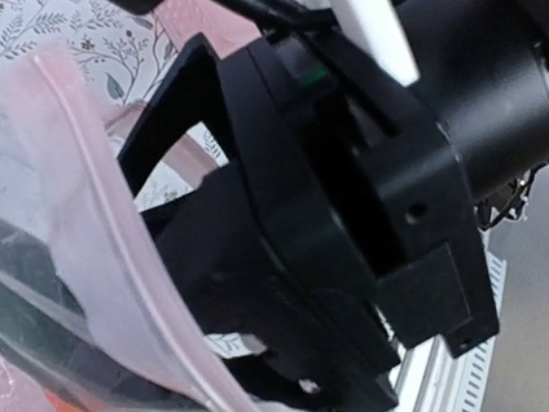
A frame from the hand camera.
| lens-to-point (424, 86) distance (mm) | 79 |
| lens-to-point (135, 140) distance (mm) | 131 |
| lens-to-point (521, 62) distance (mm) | 77 |
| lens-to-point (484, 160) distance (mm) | 84 |
